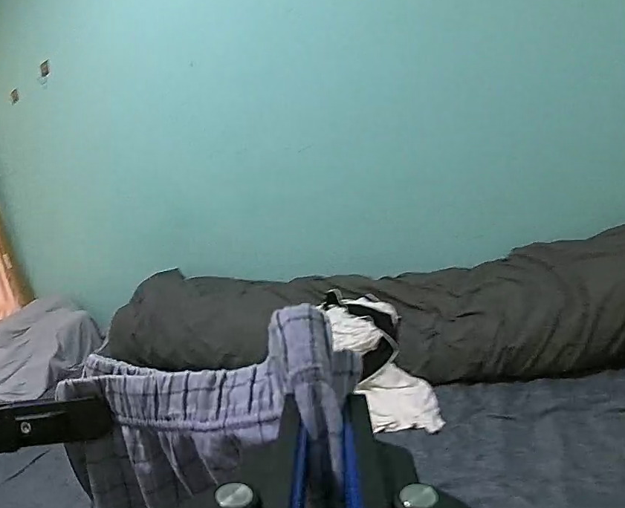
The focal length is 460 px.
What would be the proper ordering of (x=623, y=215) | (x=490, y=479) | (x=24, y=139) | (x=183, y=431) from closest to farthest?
1. (x=183, y=431)
2. (x=490, y=479)
3. (x=623, y=215)
4. (x=24, y=139)

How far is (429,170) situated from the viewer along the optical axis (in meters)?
1.178

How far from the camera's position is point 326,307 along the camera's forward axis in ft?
3.788

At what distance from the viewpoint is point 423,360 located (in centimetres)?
98.1

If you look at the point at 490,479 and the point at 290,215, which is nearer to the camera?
the point at 490,479

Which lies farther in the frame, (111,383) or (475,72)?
(475,72)

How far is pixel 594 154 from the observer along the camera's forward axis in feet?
3.268

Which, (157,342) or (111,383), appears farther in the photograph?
(157,342)

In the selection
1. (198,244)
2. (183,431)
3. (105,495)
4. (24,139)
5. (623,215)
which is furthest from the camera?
(24,139)

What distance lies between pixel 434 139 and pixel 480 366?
1.946 feet

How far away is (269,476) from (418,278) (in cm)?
112.0

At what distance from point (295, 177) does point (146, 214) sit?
60.3 centimetres

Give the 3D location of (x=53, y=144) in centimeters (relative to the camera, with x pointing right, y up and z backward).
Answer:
(-109.8, 48.3, -167.7)

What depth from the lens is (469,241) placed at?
118.5cm

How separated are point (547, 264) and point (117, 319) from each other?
4.039ft

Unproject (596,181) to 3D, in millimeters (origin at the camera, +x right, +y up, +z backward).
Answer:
(732, 202, -1010)

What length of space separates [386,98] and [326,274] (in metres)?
0.542

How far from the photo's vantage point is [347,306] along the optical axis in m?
1.110

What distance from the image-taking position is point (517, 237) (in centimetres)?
113.0

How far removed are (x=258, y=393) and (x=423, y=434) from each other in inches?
31.59

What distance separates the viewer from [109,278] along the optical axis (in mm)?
1736

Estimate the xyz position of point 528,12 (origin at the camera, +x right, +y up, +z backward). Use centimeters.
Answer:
(54.4, 63.4, -95.9)

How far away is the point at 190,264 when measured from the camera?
1.550 m
